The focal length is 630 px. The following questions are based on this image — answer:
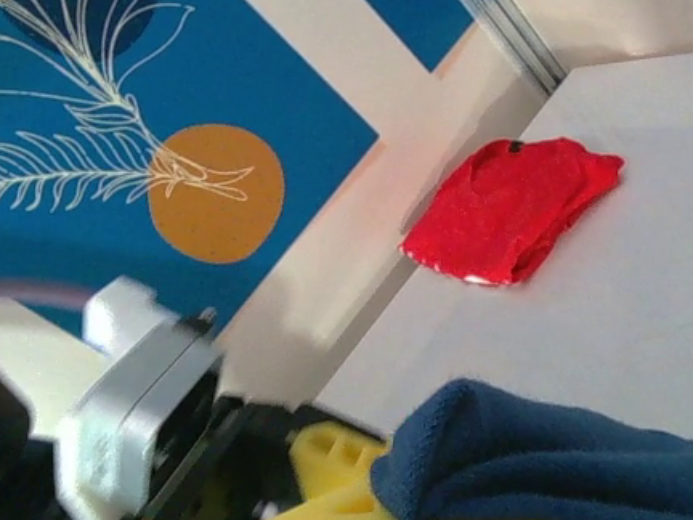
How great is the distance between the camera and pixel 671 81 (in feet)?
2.12

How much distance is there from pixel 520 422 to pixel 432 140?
30.63 inches

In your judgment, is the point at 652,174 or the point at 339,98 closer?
the point at 652,174

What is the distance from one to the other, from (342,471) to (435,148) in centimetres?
66.0

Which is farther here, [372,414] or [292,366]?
[292,366]

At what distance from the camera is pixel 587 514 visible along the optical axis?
7.8 centimetres

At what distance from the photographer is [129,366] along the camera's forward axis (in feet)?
0.62

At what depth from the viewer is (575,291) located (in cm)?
55.5

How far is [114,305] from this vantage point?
0.21m

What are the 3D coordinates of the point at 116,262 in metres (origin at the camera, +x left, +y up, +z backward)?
(0.253, -0.003, -0.726)

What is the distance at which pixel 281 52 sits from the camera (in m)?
0.75

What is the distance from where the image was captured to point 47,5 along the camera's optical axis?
26.15 inches

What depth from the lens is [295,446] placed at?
24.7cm

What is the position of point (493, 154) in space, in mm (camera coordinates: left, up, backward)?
(-182, 130, -772)

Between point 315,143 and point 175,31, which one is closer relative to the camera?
point 175,31

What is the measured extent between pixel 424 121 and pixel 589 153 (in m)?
0.26

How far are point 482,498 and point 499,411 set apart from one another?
0.01 m
